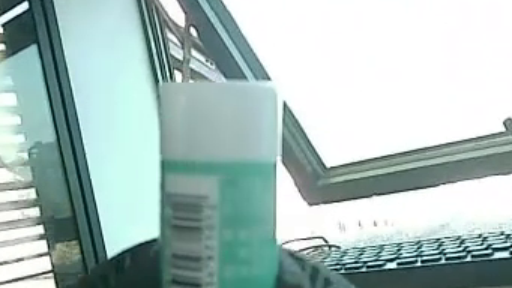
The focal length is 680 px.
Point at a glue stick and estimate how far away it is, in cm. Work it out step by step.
Position in the image: (219, 126)
Edges: (162, 285), (273, 287)
Apparent size = sqrt((273 - 162)^2 + (287 - 285)^2) = 111 px
Real size: about 1.9 cm
Distance = focal length * real size / apparent size = 680 * 1.9 / 111 = 11.6 cm
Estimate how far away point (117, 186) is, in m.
0.766
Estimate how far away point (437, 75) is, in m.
0.743
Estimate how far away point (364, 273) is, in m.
0.568
